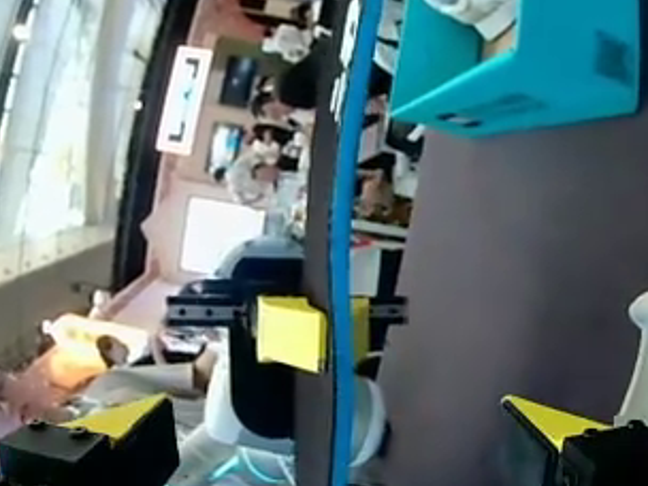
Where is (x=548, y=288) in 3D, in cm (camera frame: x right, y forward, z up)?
(23.6, 42.9, -4.9)

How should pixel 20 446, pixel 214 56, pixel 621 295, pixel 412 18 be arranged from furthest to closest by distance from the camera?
pixel 214 56 > pixel 412 18 > pixel 621 295 > pixel 20 446

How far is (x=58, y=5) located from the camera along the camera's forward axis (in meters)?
4.846

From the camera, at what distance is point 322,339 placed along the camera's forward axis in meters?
0.153

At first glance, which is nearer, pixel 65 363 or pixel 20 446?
pixel 20 446

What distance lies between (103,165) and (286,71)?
5.768 meters

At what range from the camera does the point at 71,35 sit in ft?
17.237

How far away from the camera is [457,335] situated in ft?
2.044

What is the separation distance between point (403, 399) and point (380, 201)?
2.218 meters

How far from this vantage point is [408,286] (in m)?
0.866

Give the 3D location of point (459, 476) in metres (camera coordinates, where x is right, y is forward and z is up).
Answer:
(0.178, 0.522, -0.312)

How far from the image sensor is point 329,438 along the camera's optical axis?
5.26 inches

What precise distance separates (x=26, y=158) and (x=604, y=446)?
674.0 centimetres

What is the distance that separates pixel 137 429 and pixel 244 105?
7.321 m

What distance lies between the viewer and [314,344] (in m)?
0.155

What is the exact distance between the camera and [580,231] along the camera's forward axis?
389mm

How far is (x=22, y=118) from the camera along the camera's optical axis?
4.940m

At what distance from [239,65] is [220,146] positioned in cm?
137.1

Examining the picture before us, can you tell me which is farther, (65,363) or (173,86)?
(173,86)

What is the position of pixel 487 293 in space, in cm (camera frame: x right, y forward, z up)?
(21.4, 56.2, -6.6)

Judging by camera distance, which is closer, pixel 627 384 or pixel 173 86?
pixel 627 384

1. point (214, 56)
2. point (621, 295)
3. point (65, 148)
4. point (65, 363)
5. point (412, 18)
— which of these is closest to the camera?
point (621, 295)

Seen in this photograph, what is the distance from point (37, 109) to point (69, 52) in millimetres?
973
